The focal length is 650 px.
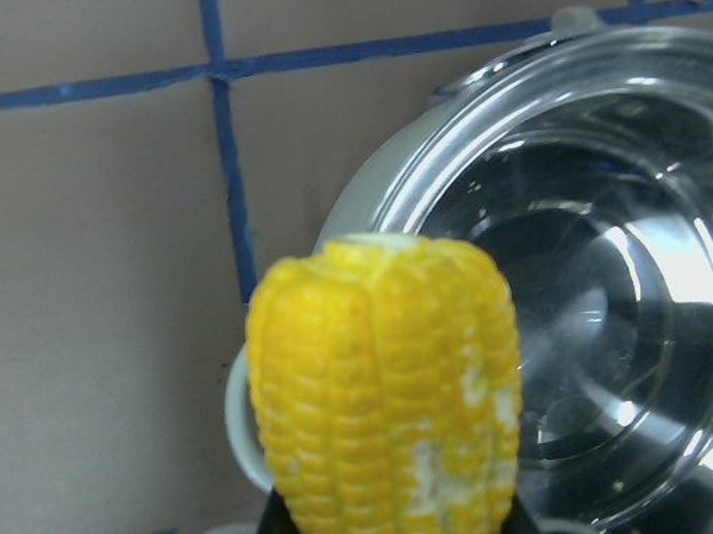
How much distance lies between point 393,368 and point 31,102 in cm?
29.6

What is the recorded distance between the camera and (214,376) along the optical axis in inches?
13.64

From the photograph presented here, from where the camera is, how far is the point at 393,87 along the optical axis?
0.357 m

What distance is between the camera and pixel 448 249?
12.4cm

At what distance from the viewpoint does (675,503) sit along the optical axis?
323 mm

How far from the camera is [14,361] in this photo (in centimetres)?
33.1

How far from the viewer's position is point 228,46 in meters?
0.343

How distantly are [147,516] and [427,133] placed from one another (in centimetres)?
25.4

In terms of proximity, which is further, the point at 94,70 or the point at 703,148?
the point at 94,70

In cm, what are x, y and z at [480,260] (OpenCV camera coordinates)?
(2.4, -0.1, 12.4)

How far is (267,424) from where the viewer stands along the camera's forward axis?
126mm

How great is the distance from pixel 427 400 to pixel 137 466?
0.898 ft

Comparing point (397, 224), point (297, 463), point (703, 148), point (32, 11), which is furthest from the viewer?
point (32, 11)

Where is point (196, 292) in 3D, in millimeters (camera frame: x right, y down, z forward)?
(-86, 14, 344)

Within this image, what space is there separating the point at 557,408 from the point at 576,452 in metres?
0.025

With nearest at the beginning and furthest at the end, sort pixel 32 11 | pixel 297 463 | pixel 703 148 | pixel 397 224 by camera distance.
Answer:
pixel 297 463, pixel 397 224, pixel 703 148, pixel 32 11

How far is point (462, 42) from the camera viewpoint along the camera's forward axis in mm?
362

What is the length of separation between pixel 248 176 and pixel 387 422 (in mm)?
252

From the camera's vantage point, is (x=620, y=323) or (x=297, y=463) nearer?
(x=297, y=463)

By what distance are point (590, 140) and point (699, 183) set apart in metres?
0.055

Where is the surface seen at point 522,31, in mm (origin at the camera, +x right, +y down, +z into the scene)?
(93, -133, 367)

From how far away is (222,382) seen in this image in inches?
13.67

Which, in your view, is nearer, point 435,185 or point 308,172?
point 435,185
